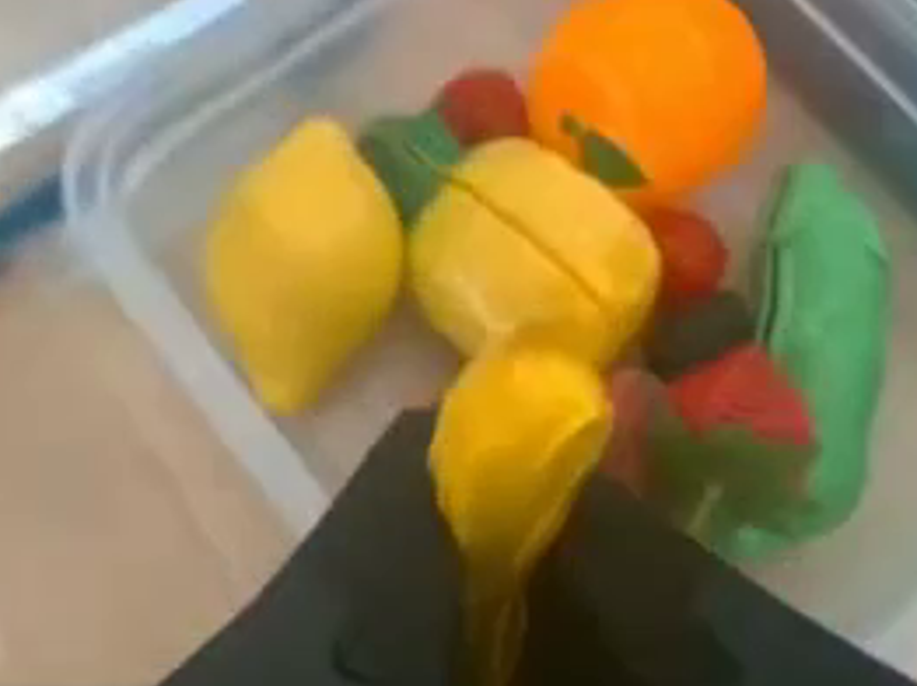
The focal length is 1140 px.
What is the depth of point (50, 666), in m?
0.244
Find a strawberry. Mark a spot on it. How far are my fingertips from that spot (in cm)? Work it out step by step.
Where the fingertips would meet: pixel (485, 482), depth ≈ 10.9 cm
Strawberry: pixel (691, 243), depth ≈ 26.2 cm
Forward = object depth - fingertip depth = 26.2 - 10.9 = 15.3 cm
Right of the fingertips ≈ 6.2 cm
Down from the fingertips ≈ -2.9 cm
Total distance = sqrt(forward^2 + right^2 + down^2) = sqrt(15.3^2 + 6.2^2 + (-2.9)^2) = 16.8 cm
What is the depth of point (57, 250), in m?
0.276
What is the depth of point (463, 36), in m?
0.304
